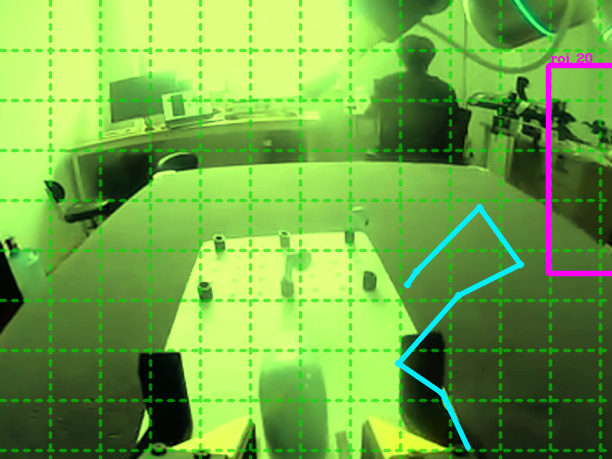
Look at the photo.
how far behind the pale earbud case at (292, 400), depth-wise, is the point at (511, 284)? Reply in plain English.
The distance from the camera to the point at (511, 284) minus the distance to the pale earbud case at (292, 400) comes out to 0.166 meters.
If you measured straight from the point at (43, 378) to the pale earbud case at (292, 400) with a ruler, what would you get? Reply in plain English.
The point at (43, 378) and the pale earbud case at (292, 400) sit about 0.194 meters from each other.
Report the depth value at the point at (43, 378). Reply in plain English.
The point at (43, 378) appears at a camera distance of 0.171 meters.
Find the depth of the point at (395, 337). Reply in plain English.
The camera's distance to the point at (395, 337) comes out to 0.200 meters.
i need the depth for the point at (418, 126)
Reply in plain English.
The point at (418, 126) lies at roughly 1.529 meters from the camera.
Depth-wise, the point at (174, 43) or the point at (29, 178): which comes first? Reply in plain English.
Between the point at (174, 43) and the point at (29, 178), the one that comes first in depth is the point at (29, 178).
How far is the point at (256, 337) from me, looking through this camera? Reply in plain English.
The camera's distance to the point at (256, 337) comes out to 0.204 meters.
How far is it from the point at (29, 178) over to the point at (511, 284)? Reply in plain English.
From the point at (29, 178) to the point at (511, 284) it is 2.421 meters.
